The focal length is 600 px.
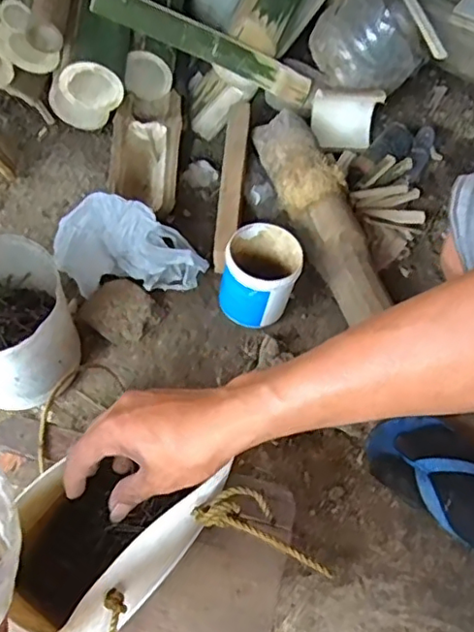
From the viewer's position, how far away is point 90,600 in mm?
401

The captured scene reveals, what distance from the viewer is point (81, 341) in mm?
792

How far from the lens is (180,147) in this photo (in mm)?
982

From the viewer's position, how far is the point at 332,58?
1009mm

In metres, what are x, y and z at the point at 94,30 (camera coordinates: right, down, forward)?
(-0.203, -0.403, 0.876)

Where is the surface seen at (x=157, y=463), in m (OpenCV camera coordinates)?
(-0.054, 0.100, 0.394)

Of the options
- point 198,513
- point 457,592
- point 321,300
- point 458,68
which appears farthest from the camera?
point 458,68

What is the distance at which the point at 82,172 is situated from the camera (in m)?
0.96

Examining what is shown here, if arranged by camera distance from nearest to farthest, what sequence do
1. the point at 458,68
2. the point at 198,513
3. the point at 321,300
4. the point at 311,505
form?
the point at 198,513, the point at 311,505, the point at 321,300, the point at 458,68

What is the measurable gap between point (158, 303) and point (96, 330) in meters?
0.09

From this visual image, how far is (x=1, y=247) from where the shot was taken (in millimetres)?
710

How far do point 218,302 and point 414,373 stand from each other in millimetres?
527

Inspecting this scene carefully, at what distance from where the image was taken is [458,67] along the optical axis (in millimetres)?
1118

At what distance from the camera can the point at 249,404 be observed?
1.234ft

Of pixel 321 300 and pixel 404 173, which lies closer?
pixel 321 300

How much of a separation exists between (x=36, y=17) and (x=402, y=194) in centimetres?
58.8

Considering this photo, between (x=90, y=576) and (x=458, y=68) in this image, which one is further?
(x=458, y=68)

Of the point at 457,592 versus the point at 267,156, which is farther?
the point at 267,156

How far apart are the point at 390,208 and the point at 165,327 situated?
41.2 centimetres

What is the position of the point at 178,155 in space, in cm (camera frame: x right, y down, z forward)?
(-9.3, -25.1, 96.3)

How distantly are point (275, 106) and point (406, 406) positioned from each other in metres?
0.83

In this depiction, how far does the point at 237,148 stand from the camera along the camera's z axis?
95.5 centimetres

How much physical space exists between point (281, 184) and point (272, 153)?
0.05m
